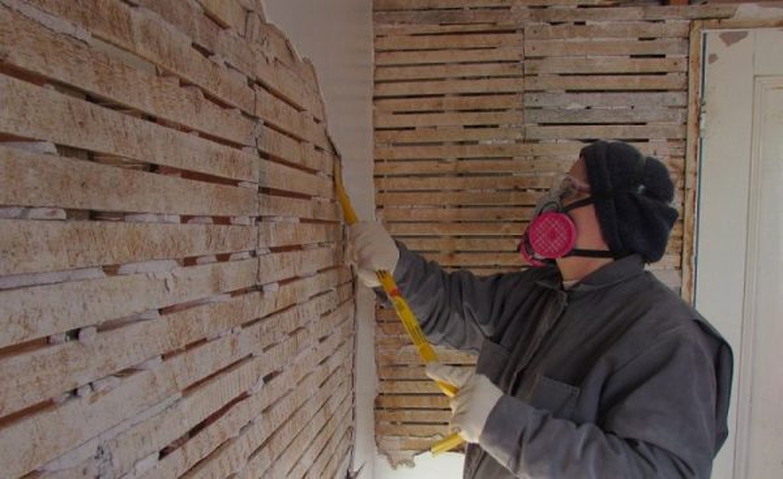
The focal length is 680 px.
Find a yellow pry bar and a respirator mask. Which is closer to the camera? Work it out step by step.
Yellow pry bar: pixel (399, 309), depth ≈ 167.9 cm
Respirator mask: pixel (556, 225), depth ≈ 146.3 cm
Compare the depths: 146.3 < 167.9
Closer to the camera: respirator mask
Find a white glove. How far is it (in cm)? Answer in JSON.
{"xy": [467, 398], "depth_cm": 136.9}
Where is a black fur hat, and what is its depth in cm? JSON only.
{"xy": [630, 199], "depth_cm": 141.3}
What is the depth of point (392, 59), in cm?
212.6
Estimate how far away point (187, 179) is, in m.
1.00
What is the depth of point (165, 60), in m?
0.95
